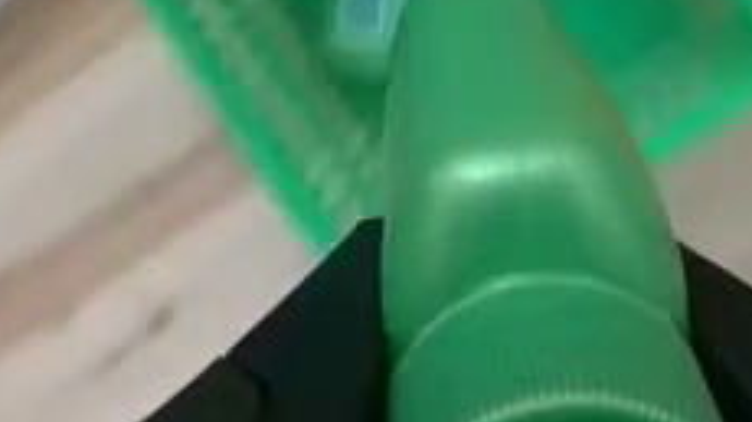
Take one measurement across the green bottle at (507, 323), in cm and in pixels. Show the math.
Real size ≈ 2.2 cm
Endpoints: (387, 326), (685, 321)
Size in pixels = √((685 − 387)² + (326 − 321)²) = 298 px
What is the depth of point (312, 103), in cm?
27.0
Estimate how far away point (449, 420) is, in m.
0.064
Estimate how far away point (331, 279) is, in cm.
9.2
